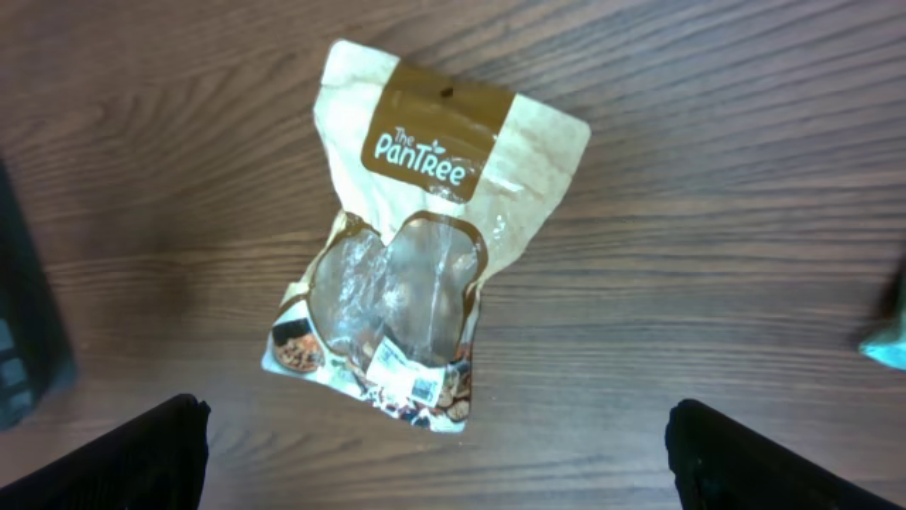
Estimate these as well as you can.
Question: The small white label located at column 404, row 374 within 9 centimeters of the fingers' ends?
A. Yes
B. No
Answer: B.

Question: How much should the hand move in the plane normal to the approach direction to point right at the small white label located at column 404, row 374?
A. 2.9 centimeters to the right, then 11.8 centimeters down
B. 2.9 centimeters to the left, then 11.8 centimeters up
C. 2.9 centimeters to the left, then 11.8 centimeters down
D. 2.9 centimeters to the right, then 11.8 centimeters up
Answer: C.

